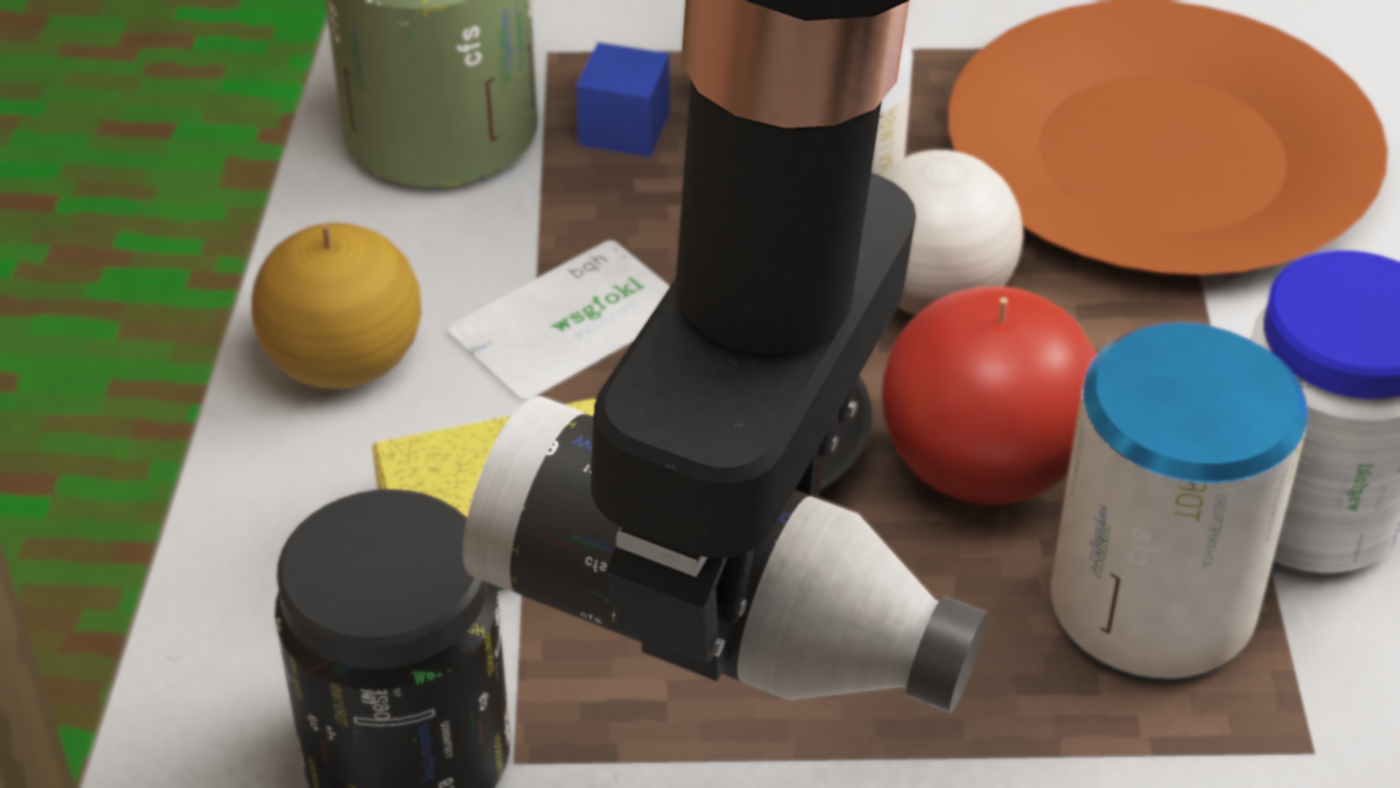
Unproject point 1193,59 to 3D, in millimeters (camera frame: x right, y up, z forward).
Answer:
(223, 151, 1090)

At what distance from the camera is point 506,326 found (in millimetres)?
976

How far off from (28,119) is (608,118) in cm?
154.9

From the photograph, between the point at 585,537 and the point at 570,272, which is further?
the point at 570,272

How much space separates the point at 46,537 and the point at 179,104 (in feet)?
1.940

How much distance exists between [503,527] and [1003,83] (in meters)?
0.472

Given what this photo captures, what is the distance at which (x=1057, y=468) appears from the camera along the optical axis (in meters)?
0.874

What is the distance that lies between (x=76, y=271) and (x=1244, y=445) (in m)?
1.694

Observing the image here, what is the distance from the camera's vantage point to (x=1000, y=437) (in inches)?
33.80

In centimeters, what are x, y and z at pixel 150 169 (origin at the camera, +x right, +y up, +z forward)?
(-54.5, 22.3, 238.9)

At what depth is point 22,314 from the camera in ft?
7.350

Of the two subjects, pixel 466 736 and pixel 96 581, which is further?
pixel 96 581

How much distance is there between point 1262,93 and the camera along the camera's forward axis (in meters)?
1.074

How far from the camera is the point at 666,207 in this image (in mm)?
1030

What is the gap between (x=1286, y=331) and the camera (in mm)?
823

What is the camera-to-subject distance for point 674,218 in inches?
40.34

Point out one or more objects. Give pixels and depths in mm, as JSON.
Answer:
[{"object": "ball", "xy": [956, 226], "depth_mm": 934}, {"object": "card", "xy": [562, 320], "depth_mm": 979}]

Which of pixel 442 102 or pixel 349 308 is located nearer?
pixel 349 308
